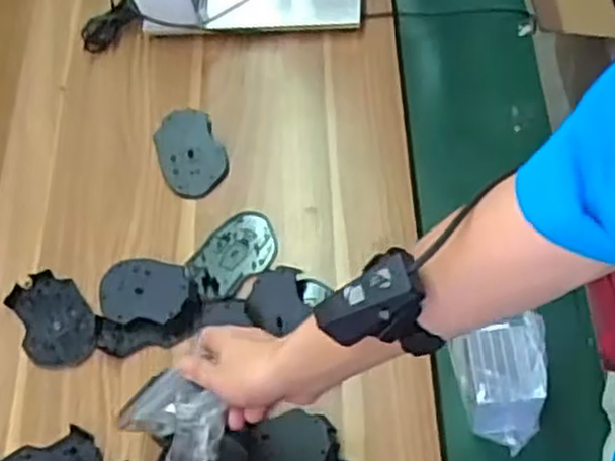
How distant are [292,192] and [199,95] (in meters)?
0.191

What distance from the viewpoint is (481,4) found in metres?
1.037

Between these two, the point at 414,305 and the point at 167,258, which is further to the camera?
the point at 167,258

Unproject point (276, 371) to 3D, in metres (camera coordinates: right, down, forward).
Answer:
(-0.022, 0.103, 0.580)

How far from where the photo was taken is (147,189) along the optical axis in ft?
3.040

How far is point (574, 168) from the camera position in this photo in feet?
1.389

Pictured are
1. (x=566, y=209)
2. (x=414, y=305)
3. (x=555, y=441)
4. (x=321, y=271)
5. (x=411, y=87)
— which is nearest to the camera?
(x=566, y=209)

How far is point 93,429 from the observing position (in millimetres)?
806

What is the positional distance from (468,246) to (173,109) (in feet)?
1.913

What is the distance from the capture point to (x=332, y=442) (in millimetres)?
743

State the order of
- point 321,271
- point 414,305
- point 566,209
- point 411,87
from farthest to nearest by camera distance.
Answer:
point 411,87
point 321,271
point 414,305
point 566,209

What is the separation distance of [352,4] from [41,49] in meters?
0.405

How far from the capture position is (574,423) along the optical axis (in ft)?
2.491

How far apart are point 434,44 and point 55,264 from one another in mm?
533

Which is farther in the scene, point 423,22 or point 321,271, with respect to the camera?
point 423,22

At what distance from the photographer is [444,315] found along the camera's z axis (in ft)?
1.643

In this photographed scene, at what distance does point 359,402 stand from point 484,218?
33.4cm

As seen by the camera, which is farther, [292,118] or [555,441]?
[292,118]

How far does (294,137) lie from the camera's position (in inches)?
36.44

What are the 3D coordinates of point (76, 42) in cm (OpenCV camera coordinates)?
(-29.4, -24.1, 104.2)

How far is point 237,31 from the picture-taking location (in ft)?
3.334

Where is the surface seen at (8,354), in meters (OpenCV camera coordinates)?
(-0.312, 0.130, 0.862)

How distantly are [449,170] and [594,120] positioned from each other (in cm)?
48.2
